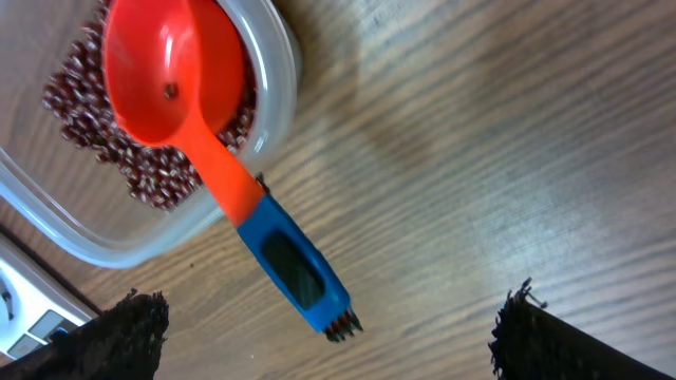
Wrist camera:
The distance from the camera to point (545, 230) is 18.0cm.
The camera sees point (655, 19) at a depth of 13.2cm.
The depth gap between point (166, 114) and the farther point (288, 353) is 13.3cm.
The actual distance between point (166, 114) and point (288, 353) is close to 21.6cm.
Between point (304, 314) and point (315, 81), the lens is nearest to point (304, 314).
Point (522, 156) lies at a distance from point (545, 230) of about 4.4cm.
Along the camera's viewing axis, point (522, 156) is 16.7cm out.
